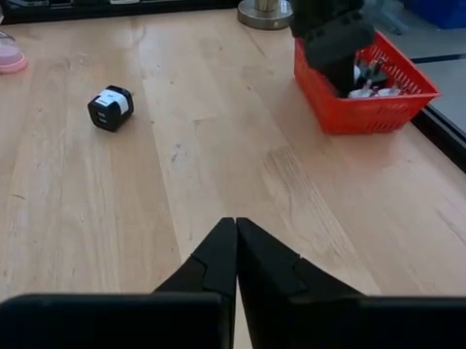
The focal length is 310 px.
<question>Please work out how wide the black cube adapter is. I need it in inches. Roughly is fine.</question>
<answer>2</answer>
